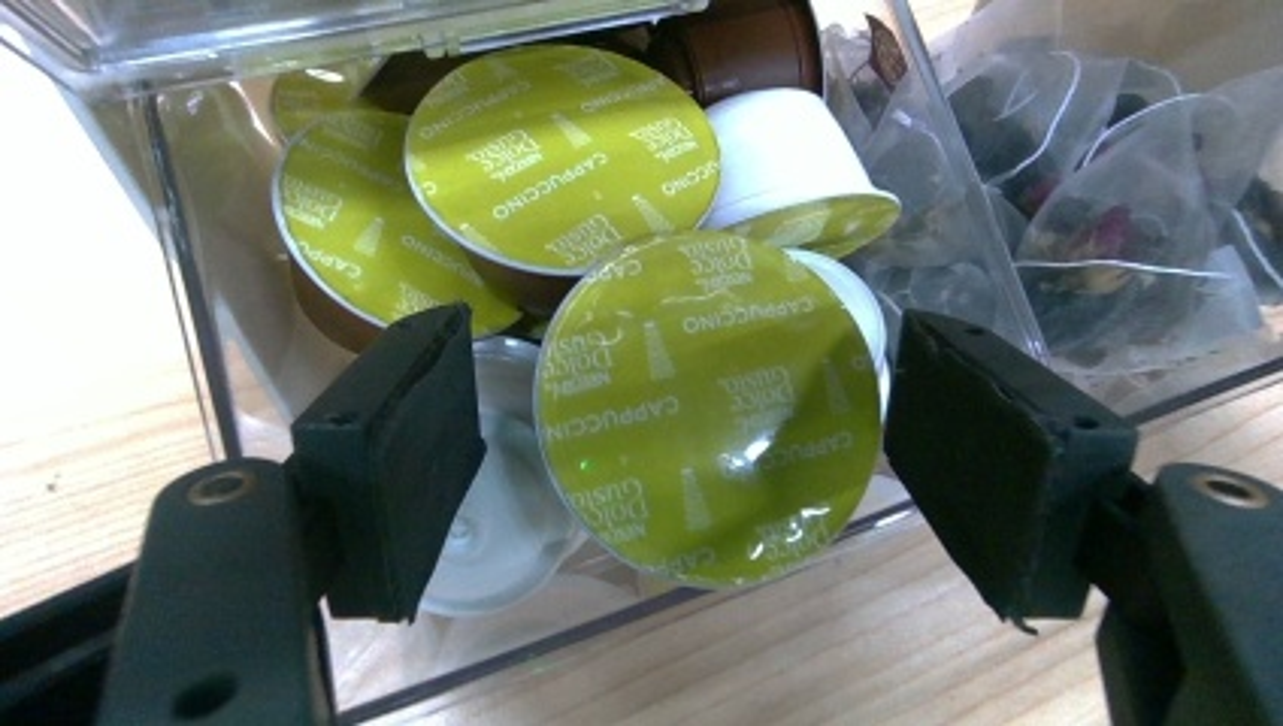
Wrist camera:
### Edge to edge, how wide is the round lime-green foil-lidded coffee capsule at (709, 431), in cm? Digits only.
5.2

